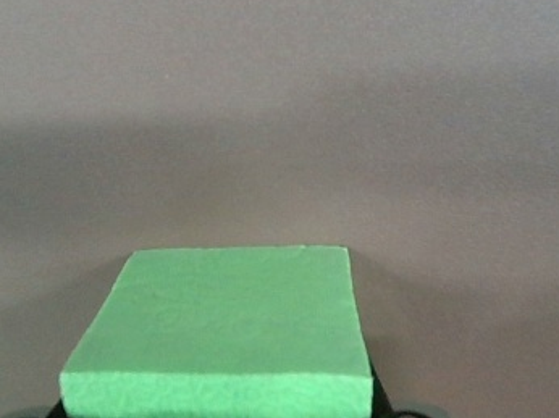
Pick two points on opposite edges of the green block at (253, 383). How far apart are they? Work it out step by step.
Real size ≈ 5.8 cm
Edges: (62, 386), (370, 382)
Size in pixels = √((370 − 62)² + (386 − 382)²) = 308 px
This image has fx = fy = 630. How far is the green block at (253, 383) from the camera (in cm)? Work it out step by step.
Depth = focal length × real size ÷ size in pixels = 630 × 5.8 ÷ 308 = 11.9 cm
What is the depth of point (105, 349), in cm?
12.5
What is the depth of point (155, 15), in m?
0.161
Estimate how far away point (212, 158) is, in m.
0.167
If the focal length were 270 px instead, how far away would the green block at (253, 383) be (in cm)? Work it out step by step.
Depth = focal length × real size ÷ size in pixels = 270 × 5.8 ÷ 308 = 5.1 cm
